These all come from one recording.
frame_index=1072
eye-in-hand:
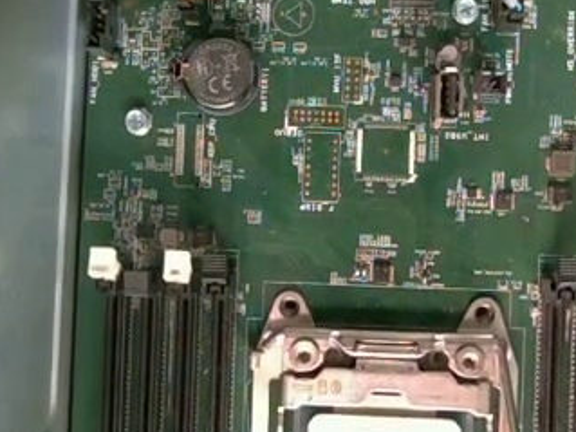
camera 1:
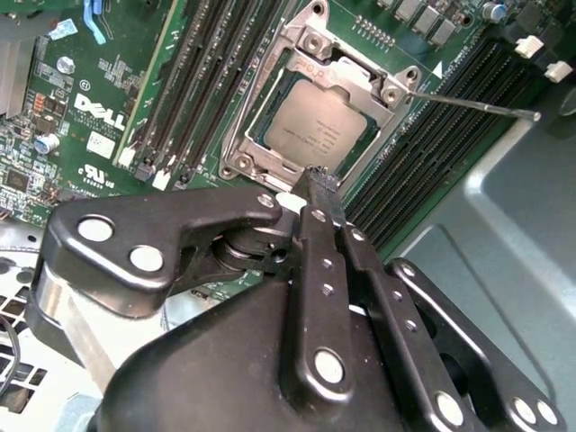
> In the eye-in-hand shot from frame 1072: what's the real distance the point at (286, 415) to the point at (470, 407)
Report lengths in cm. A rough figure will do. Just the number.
5
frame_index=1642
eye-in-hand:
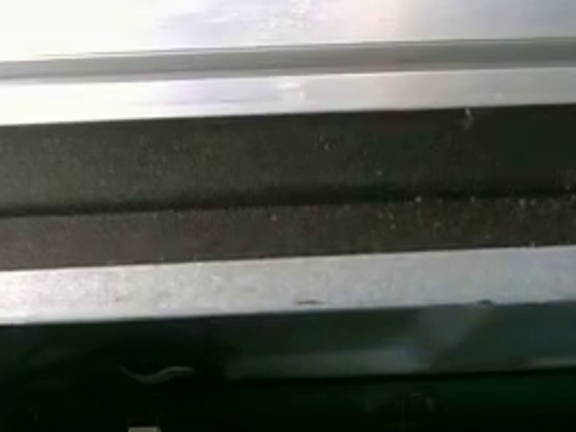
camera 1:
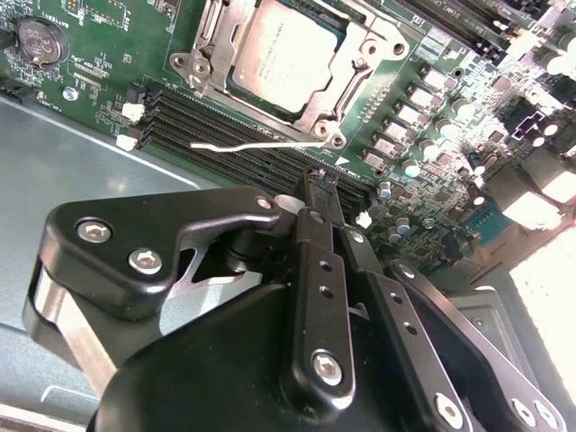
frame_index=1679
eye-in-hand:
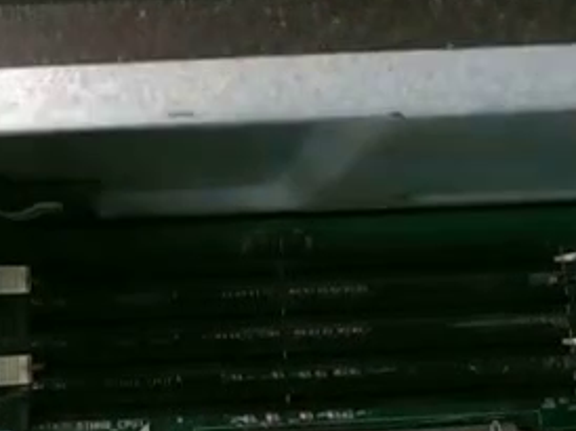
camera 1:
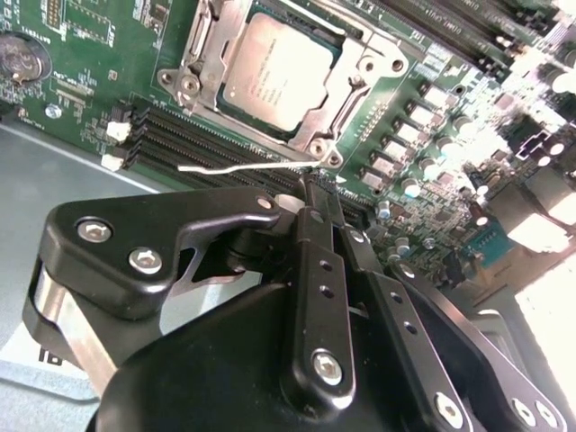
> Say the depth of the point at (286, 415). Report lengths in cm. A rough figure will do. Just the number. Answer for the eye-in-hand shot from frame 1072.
21
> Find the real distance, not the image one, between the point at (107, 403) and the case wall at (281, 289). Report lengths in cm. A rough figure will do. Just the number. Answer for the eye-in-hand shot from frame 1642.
16
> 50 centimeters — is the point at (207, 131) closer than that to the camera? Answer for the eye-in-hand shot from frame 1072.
yep
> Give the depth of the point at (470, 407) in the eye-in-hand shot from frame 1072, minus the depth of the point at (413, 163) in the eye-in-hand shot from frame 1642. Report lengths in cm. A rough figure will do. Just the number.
12
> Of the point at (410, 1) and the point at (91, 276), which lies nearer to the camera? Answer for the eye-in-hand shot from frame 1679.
point at (410, 1)
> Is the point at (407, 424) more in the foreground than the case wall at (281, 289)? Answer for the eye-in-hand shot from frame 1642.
nope
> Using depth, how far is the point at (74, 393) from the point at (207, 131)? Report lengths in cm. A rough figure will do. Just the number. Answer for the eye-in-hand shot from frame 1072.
8
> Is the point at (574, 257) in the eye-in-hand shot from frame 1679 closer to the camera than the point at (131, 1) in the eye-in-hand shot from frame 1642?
yep
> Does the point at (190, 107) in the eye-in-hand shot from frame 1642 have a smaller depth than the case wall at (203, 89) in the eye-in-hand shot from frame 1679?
nope
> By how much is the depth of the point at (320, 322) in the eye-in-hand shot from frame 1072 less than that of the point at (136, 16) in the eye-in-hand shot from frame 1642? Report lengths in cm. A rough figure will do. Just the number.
7
